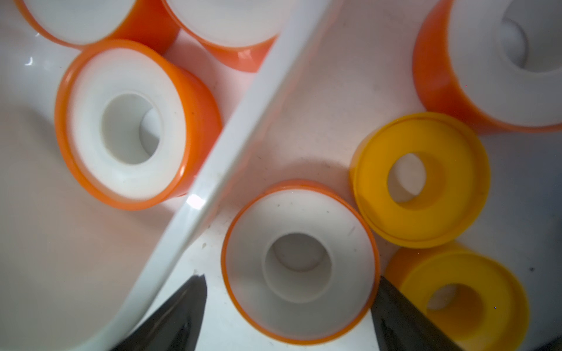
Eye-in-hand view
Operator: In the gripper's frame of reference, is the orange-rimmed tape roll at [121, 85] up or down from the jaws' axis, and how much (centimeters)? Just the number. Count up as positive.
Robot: 8.1
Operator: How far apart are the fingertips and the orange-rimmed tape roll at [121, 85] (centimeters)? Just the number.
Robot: 11.7
